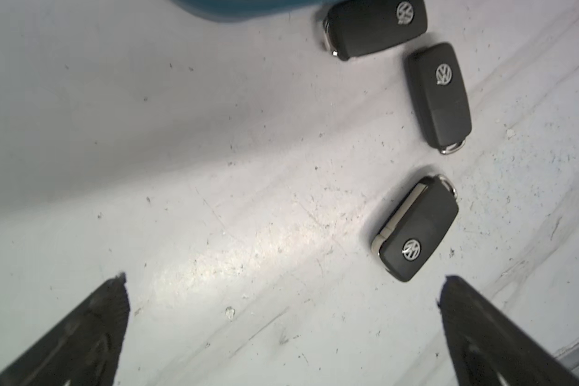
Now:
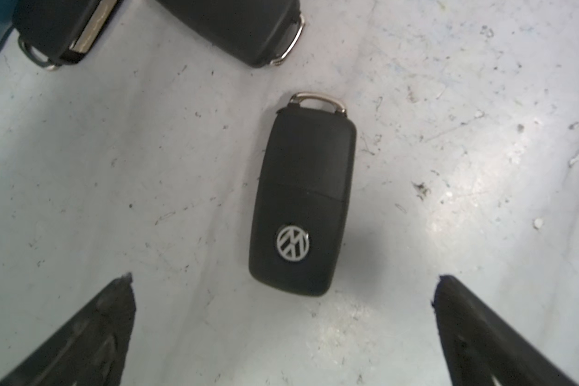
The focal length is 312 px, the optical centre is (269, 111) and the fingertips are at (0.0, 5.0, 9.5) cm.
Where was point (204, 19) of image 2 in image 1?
[422, 99]
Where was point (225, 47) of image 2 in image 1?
[418, 120]
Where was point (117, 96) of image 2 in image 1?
[347, 97]
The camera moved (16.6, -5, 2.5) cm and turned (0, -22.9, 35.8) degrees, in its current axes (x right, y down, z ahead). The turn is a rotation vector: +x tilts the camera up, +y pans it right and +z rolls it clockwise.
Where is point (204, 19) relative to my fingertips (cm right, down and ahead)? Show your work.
In image 1: (422, 99)
Lens distortion: small
Without the rotation = (422, 99) rotated by (0, 22.9, -35.8) degrees = (562, -68)
Shift in x = 562 - 204 = 358 px
Pixels from centre = 562 - 269 = 293 px
Depth = (focal length * move right - pixels from centre * move ahead) / shift = (312 * 16.6 - 293 * 2.5) / 358 = (5179.2 - 732.5) / 358 = 4446.7 / 358 = 12.4 cm
Right of the camera ≈ -2.6 cm
Down from the camera ≈ -3.5 cm
From the fingertips = (right, down, depth) - fingertips = (-2.6, -3.5, 12.4) - (0.0, 5.0, 9.5) = (-2.6, -8.5, 2.9) cm
Would the fingertips close on that exact spot? no
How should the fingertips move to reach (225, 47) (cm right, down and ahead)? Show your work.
In image 1: (418, 120)
Lens distortion: small
Without the rotation = (418, 120) rotated by (0, 22.9, -35.8) degrees = (575, -43)
Shift in x = 575 - 225 = 350 px
Pixels from centre = 575 - 269 = 306 px
Depth = (focal length * move right - pixels from centre * move ahead) / shift = (312 * 16.6 - 306 * 2.5) / 350 = (5179.2 - 765) / 350 = 4414.2 / 350 = 12.6 cm
Right of the camera ≈ -1.8 cm
Down from the camera ≈ -2.4 cm
From the fingertips = (right, down, depth) - fingertips = (-1.8, -2.4, 12.6) - (0.0, 5.0, 9.5) = (-1.8, -7.4, 3.1) cm
Would the fingertips close on that exact spot? no
